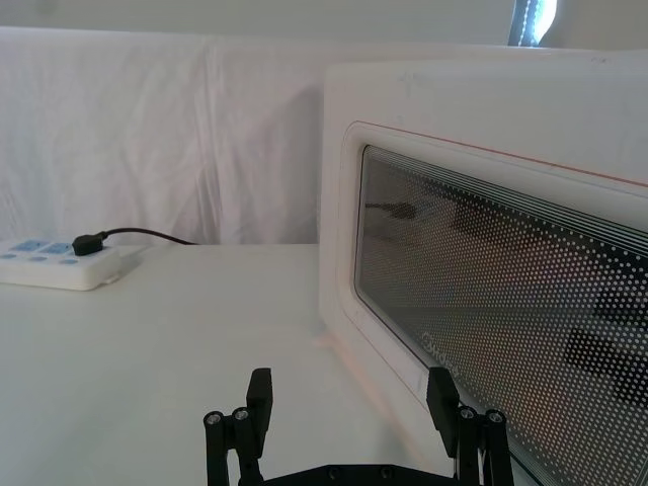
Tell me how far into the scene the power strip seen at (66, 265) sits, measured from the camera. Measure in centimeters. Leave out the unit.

46.6

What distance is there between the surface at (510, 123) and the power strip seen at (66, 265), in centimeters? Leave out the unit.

49.1

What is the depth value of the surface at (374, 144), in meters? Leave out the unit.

0.280

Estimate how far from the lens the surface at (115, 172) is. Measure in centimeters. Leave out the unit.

62.9

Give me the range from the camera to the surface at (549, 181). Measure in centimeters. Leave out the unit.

15.9

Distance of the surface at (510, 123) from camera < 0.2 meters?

Yes

